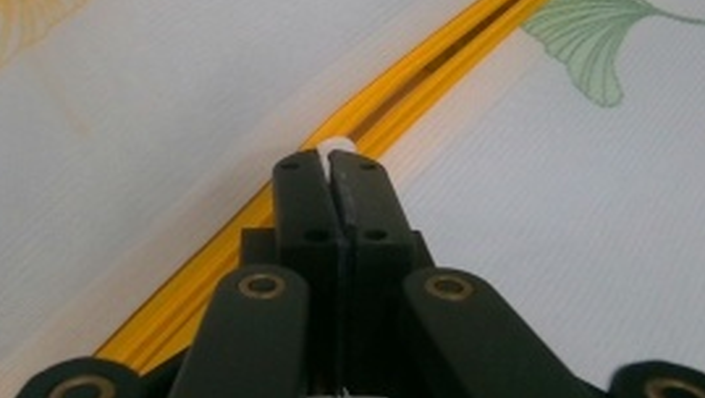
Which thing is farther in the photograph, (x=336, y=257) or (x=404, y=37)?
(x=404, y=37)

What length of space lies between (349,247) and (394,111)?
0.06m

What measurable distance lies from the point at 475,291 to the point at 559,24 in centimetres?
11.4

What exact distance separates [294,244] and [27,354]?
5.3cm

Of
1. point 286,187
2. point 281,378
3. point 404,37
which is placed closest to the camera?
point 281,378

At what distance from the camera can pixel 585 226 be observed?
126mm

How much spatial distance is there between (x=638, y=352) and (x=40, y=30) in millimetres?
153

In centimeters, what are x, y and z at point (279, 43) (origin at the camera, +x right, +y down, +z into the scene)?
(-2.0, -4.1, 15.0)

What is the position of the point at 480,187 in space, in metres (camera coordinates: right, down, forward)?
(0.027, -0.002, 0.125)

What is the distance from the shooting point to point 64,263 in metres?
0.10

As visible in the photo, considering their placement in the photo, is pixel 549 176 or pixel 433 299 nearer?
pixel 433 299

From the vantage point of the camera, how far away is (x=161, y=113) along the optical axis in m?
0.11

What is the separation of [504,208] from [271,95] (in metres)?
0.06

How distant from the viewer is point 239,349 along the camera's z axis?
2.23 inches

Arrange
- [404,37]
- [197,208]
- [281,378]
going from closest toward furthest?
[281,378], [197,208], [404,37]

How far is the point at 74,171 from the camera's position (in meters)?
0.10

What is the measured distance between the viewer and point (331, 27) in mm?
156

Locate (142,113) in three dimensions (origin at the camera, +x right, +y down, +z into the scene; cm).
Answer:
(-4.2, -1.7, 11.0)

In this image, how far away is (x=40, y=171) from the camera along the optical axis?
0.10 metres

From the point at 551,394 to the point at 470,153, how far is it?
8.0 centimetres

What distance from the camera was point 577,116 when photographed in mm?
140

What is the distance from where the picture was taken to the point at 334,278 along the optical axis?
0.07 metres
